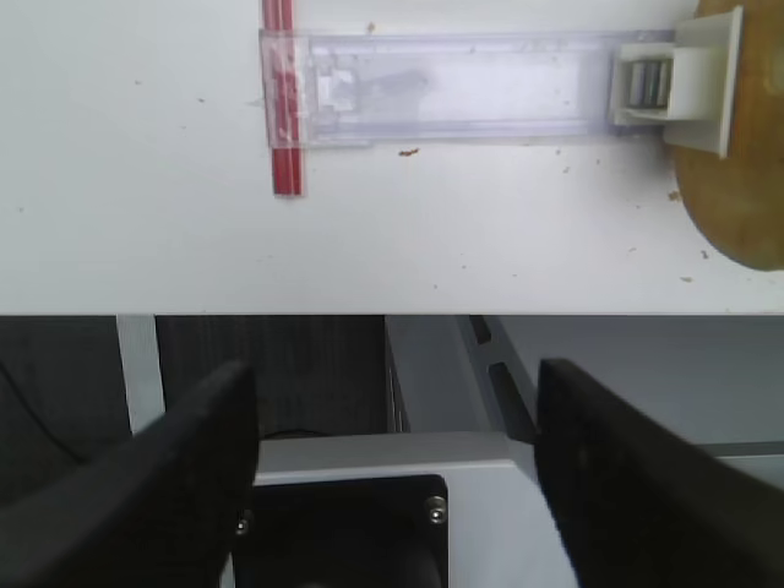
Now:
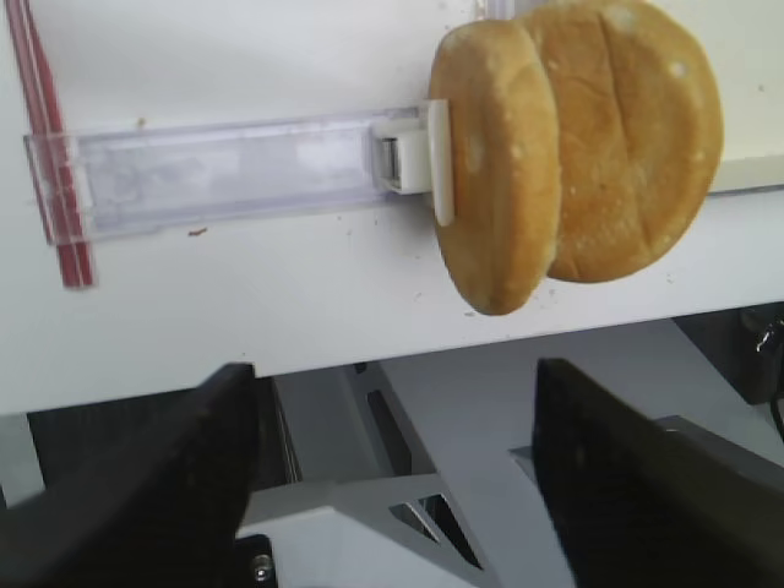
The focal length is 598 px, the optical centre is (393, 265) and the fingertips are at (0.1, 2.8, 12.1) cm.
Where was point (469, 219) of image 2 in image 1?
[756, 154]
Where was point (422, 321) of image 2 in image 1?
[631, 280]
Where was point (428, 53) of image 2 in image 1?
out of view
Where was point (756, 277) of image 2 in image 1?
out of view
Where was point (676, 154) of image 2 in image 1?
out of view
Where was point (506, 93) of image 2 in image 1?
out of view
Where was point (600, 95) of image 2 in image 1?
out of view
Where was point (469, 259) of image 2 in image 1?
[748, 204]
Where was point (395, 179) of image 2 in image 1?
[644, 107]
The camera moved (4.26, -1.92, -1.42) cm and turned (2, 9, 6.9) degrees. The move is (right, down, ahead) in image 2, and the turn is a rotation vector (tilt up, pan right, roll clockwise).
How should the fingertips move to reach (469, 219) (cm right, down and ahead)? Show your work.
Match in image 1: (756, 154)
Lens distortion: small
With the camera's turn undone = (756, 154) rotated by (-2, -9, -6.9) degrees = (623, 149)
Shift in x = 623 - 469 = 154 px
Pixels from centre = 623 - 393 = 230 px
Depth = (focal length * move right - pixels from centre * move ahead) / shift = (598 * 4.26 - 230 * (-1.42)) / 154 = (2547.48 - (-326.6)) / 154 = 2874.08 / 154 = 18.7 cm
Right of the camera = (x - centre x) * depth / focal length = (469 - 393) * 18.7 / 598 = 2.4 cm
Down from the camera = (y - centre y) * depth / focal length = (219 - 265) * 18.7 / 598 = -1.4 cm
From the fingertips = (right, down, depth) - fingertips = (2.4, -1.4, 18.7) - (0.1, 2.8, 12.1) = (2.3, -4.2, 6.6) cm
Would the fingertips close on that exact spot? no
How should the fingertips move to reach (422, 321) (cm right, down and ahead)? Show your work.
Match in image 1: (631, 280)
Lens distortion: small
With the camera's turn undone = (631, 280) rotated by (-2, -9, -6.9) degrees = (529, 278)
Shift in x = 529 - 422 = 107 px
Pixels from centre = 529 - 393 = 136 px
Depth = (focal length * move right - pixels from centre * move ahead) / shift = (598 * 4.26 - 136 * (-1.42)) / 107 = (2547.48 - (-193.12)) / 107 = 2740.6 / 107 = 25.6 cm
Right of the camera = (x - centre x) * depth / focal length = (422 - 393) * 25.6 / 598 = 1.2 cm
Down from the camera = (y - centre y) * depth / focal length = (321 - 265) * 25.6 / 598 = 2.4 cm
From the fingertips = (right, down, depth) - fingertips = (1.2, 2.4, 25.6) - (0.1, 2.8, 12.1) = (1.1, -0.4, 13.5) cm
Would the fingertips close on that exact spot? no
